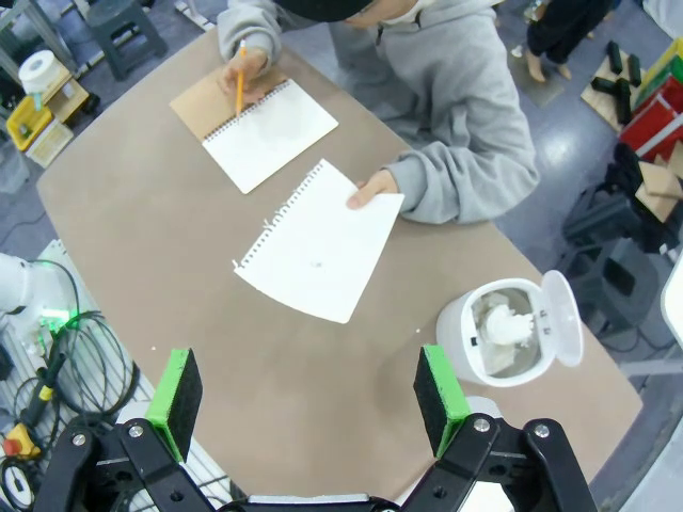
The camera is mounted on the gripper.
Give me the width of the spiral notebook at [314, 256], please. (Unit: centimeters)

13.3

Distance of the grey hoodie at [432, 75] relative to the spiral notebook at [314, 256] (centimeters)?

39.7

Give me the depth of the spiral notebook at [314, 256]. (Unit: centimeters)

44.2

